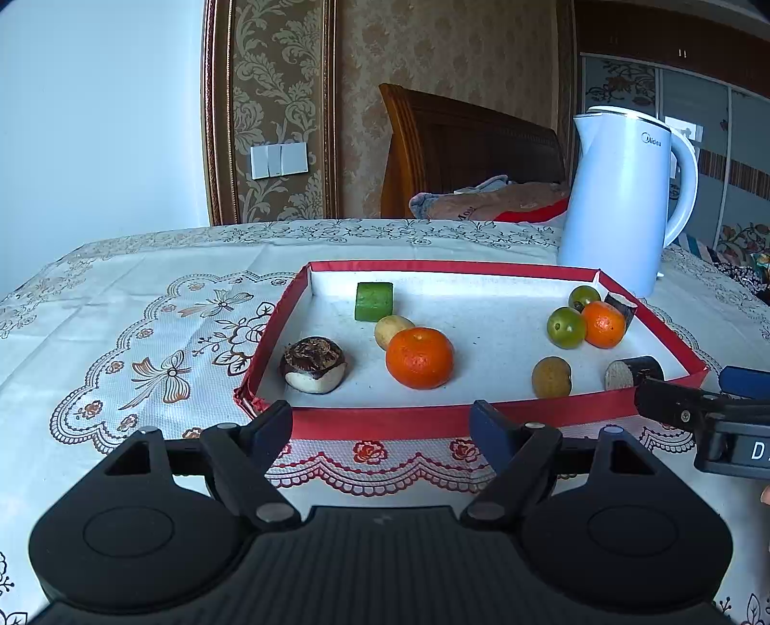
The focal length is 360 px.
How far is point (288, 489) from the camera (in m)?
0.163
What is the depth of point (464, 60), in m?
1.323
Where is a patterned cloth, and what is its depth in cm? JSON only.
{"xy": [144, 336], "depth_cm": 27.9}
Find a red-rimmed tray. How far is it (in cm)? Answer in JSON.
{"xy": [424, 421], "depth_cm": 17.9}
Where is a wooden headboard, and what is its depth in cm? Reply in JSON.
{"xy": [461, 143], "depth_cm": 132.4}
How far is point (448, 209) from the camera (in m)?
1.086
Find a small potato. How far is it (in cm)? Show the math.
Location: (392, 330)
Opposite edges: (376, 341), (404, 317)
Span in pixels = √((404 − 376)² + (341 − 317)²) = 37 px
True span ≈ 2.7 cm
Depth = focal length × true span / span in pixels = 360 × 2.7 / 37 = 26.3 cm
